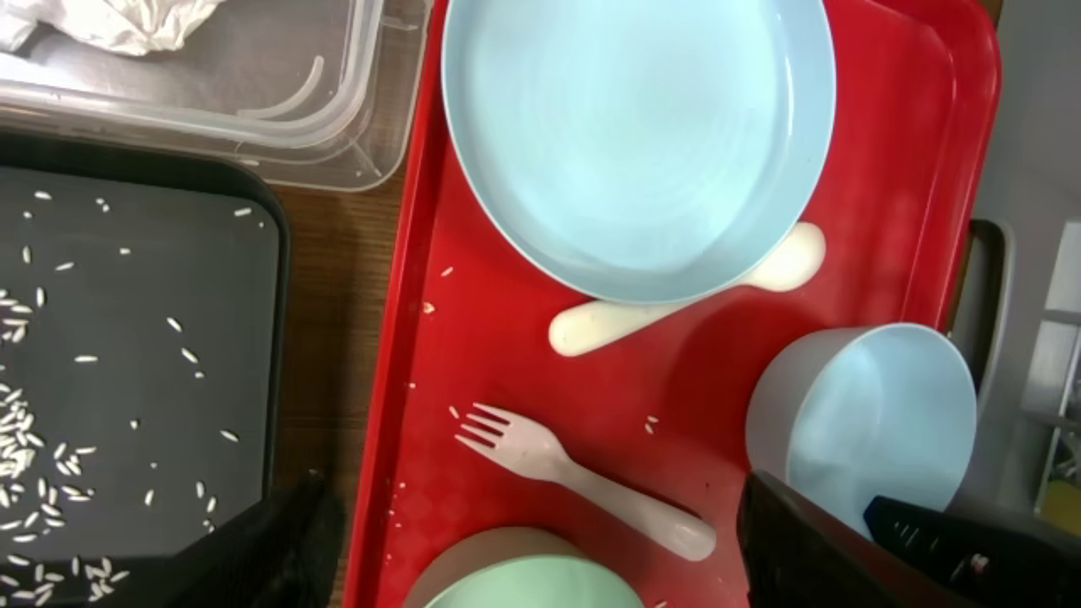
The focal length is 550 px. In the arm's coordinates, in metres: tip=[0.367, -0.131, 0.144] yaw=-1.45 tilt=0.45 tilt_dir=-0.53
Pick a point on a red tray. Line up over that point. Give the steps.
Red tray: pixel (467, 353)
Spot straight below the gripper: (441, 348)
Gap right in the image ≈ 0.011 m
Gap up in the image ≈ -0.002 m
Image right, in the arm's axes = (cos(yaw), sin(yaw)) = (cos(-1.45), sin(-1.45)) = (0.121, -0.993)
Image up, in the arm's axes = (-sin(yaw), cos(yaw)) = (0.993, 0.121)
Move = gap right × image right + gap up × image up = 0.011 × (0.121, -0.993) + (-0.002) × (0.993, 0.121) = (-0.001, -0.011) m
Goal = tip + move = (0.367, -0.131) + (-0.001, -0.011) = (0.366, -0.142) m
Distance to move = √((-0.001)² + (-0.011)²) = 0.011 m
Lined up before the move (within 0.02 m)? 0.011 < 0.02, so yes
